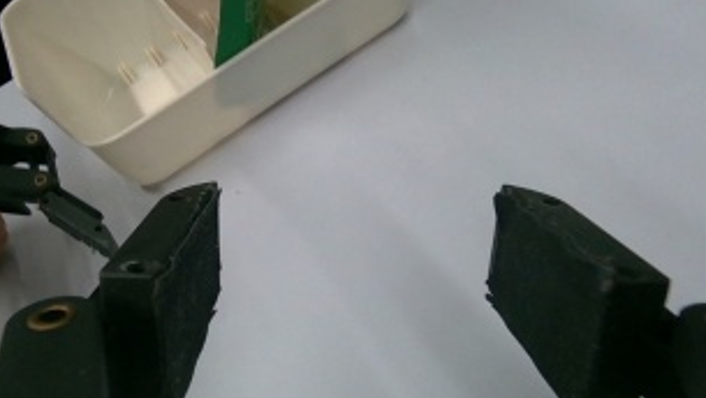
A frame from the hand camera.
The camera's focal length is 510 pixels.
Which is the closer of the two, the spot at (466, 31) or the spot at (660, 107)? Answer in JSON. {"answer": "spot at (660, 107)"}
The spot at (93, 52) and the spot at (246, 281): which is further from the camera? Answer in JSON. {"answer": "spot at (93, 52)"}
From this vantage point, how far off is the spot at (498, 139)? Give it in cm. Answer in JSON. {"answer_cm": 25.4}
